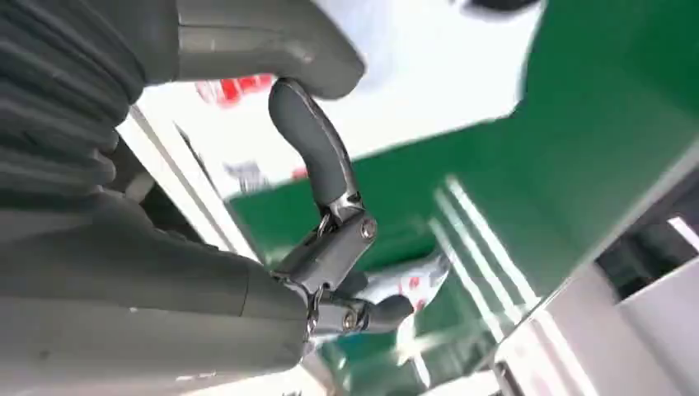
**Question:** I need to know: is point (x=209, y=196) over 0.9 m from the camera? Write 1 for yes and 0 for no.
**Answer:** 0

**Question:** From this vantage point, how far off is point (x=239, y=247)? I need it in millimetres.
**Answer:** 487 mm or so.

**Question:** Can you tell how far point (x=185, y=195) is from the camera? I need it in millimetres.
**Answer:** 370 mm, roughly.

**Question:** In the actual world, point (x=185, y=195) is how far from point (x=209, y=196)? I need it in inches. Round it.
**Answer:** ~1 in

